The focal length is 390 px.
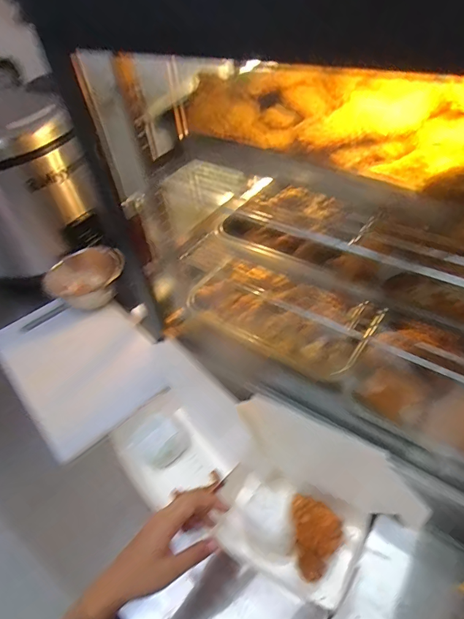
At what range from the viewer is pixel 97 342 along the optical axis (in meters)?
1.00

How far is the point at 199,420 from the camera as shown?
69.2 centimetres

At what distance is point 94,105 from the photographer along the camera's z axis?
400 mm

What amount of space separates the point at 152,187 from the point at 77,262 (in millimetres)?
478

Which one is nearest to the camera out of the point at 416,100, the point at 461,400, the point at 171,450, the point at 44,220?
the point at 416,100

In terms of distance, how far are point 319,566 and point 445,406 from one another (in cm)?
25.0

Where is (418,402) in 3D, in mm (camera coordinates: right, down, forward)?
(233, 116, 477)

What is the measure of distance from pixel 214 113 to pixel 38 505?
1.79 m

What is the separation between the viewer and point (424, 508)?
437 mm

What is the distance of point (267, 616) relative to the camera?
2.796 feet

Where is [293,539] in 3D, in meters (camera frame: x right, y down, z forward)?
(0.079, 0.294, 0.490)

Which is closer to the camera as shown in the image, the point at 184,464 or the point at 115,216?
the point at 184,464

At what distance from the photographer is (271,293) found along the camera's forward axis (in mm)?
630

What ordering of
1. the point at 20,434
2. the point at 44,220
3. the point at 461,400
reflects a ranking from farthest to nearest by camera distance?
the point at 20,434
the point at 44,220
the point at 461,400

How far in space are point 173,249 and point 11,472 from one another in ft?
4.96

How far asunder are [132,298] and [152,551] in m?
0.63

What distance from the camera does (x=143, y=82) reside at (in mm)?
426

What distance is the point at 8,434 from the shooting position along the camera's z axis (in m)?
1.60

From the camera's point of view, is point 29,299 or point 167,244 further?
point 29,299

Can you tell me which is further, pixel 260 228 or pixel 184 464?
pixel 184 464

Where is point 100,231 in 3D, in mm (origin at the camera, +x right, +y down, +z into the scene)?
(-337, -199, 993)

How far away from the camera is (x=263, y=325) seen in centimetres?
58.4
